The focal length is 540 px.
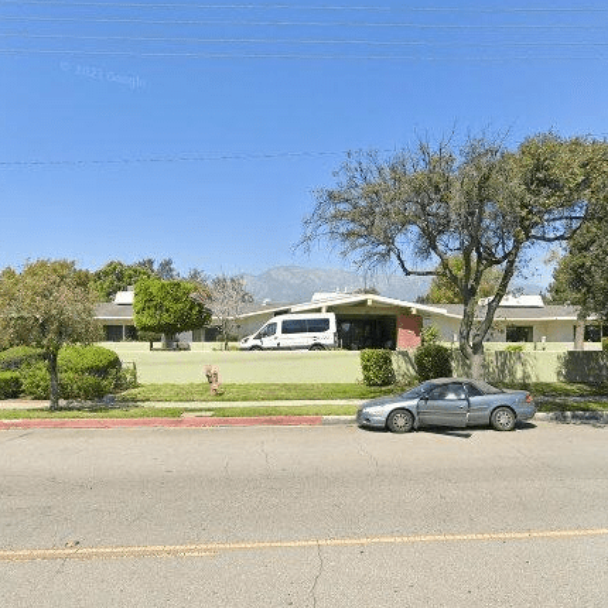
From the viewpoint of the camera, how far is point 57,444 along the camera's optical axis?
11015 mm

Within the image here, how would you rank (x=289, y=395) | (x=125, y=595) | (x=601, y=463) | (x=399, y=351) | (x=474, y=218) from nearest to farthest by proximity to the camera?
(x=125, y=595) < (x=601, y=463) < (x=474, y=218) < (x=289, y=395) < (x=399, y=351)

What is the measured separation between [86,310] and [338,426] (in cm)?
756

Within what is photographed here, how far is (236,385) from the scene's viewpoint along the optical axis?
67.5 ft

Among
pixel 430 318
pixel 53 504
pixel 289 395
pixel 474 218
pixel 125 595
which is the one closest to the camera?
pixel 125 595

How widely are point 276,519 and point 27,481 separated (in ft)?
13.8

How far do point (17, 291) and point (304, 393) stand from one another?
29.7 feet

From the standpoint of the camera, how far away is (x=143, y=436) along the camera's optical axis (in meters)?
12.1

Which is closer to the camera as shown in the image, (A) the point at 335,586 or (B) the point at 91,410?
(A) the point at 335,586

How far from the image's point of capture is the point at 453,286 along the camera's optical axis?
59.6 feet

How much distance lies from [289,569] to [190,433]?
816cm

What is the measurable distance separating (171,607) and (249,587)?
642 millimetres

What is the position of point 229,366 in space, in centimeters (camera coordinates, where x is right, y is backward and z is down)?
(-288, -2102, 251)

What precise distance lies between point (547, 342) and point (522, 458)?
1363 inches

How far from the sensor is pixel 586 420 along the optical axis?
13960mm

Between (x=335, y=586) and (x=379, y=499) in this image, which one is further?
(x=379, y=499)

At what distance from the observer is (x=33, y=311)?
14321 millimetres

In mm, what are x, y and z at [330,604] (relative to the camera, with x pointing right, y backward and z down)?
(202, -4000, 2326)

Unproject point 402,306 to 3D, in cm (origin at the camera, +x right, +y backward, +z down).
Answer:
(589, -3204, 20)

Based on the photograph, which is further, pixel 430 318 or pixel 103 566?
pixel 430 318

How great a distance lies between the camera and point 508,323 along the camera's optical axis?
134 ft

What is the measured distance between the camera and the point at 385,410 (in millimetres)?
12253

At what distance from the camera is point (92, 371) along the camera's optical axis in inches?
759
